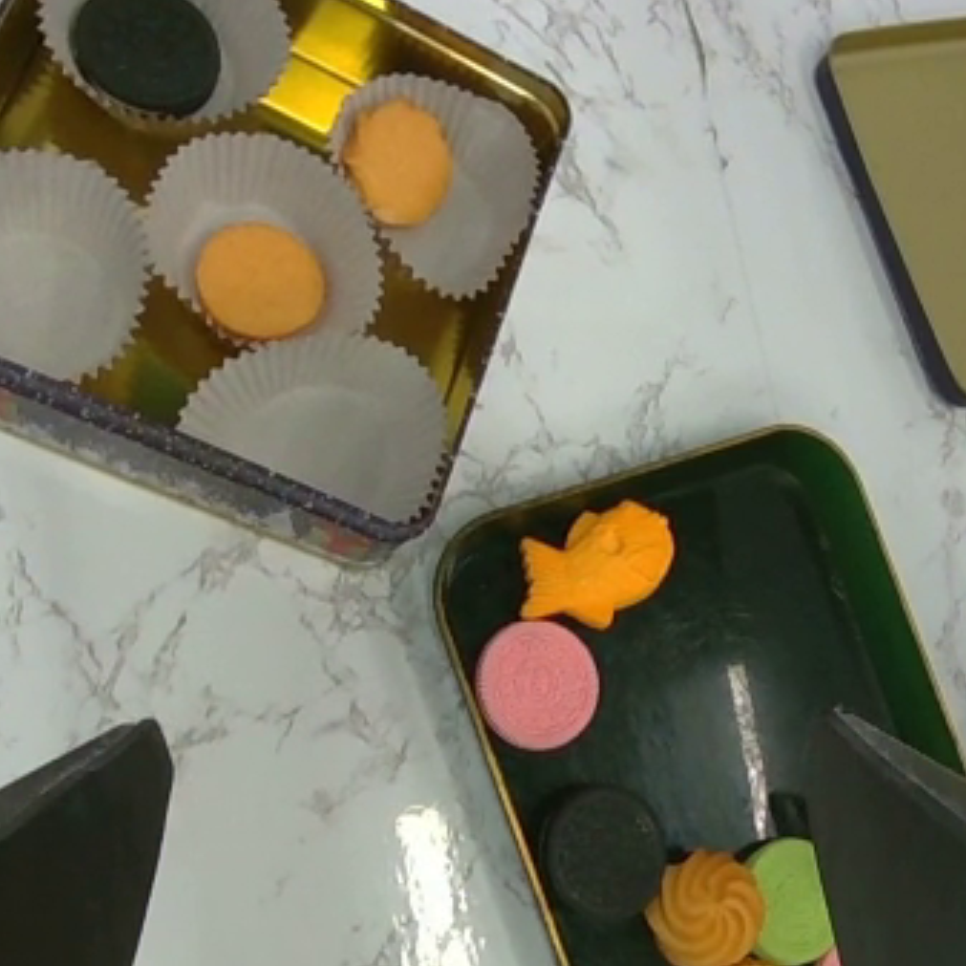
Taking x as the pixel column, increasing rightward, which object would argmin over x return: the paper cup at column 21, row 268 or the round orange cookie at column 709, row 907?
the paper cup

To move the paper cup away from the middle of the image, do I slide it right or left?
left

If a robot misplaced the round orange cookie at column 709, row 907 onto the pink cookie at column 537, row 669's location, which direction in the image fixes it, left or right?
right

